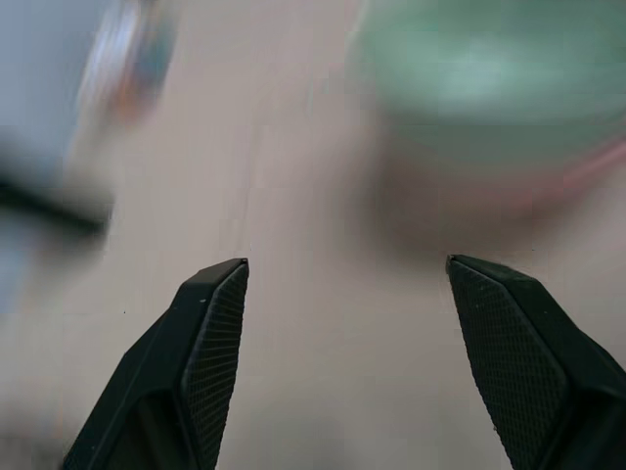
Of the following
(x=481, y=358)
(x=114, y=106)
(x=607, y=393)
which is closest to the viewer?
(x=607, y=393)

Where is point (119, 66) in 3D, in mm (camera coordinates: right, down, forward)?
(-255, -227, 509)

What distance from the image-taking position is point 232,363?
83 millimetres

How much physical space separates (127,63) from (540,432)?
581 millimetres

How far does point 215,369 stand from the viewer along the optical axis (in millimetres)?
71

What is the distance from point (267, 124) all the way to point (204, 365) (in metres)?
0.304

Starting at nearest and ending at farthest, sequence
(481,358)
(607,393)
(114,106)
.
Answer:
(607,393)
(481,358)
(114,106)

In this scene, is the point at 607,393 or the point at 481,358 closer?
the point at 607,393

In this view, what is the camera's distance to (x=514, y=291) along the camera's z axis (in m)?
0.073

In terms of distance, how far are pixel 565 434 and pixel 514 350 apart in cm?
1.5

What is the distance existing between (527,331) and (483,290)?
0.056ft

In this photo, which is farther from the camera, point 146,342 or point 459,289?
point 459,289

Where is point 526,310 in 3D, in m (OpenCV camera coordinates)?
(0.038, 0.013, 0.069)

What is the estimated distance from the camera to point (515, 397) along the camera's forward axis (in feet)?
0.228

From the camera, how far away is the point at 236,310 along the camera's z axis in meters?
0.089

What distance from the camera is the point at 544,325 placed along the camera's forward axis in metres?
0.065

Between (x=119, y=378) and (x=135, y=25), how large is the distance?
53.3cm

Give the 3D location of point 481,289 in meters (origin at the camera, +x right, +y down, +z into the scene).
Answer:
(0.037, 0.011, 0.084)

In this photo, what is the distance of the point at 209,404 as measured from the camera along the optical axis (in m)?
0.068

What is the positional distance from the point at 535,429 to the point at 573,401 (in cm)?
1.1

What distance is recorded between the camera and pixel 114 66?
20.11 inches

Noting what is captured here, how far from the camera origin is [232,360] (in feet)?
0.271

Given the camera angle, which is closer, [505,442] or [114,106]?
[505,442]
